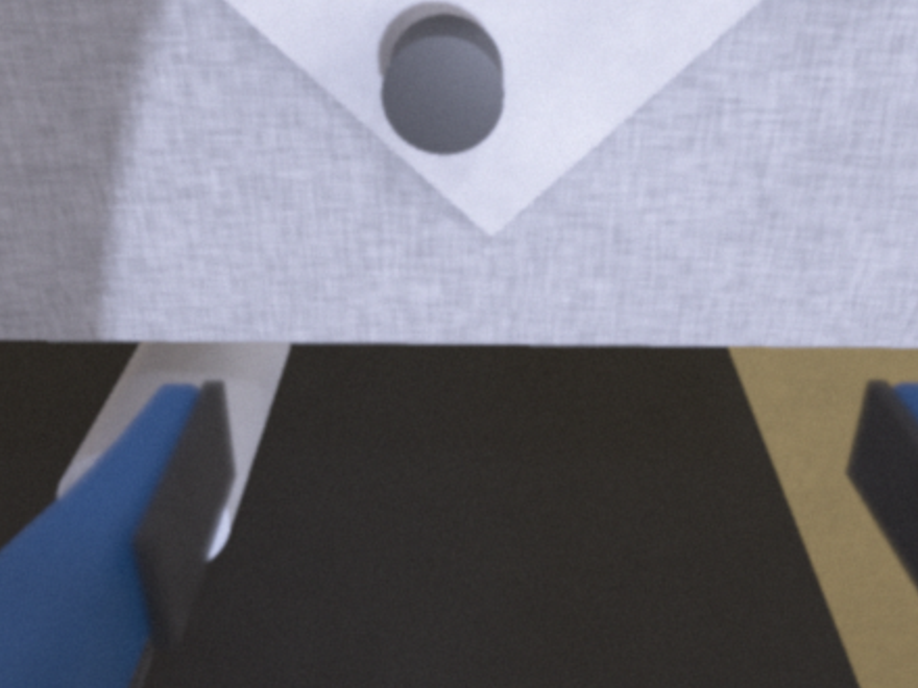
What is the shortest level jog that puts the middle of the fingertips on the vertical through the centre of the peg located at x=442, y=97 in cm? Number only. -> 5.5
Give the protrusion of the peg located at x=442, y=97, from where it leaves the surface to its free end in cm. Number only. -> 3.0
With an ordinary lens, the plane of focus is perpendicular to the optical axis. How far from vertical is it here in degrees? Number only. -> 55
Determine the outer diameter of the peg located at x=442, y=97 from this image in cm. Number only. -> 4.6
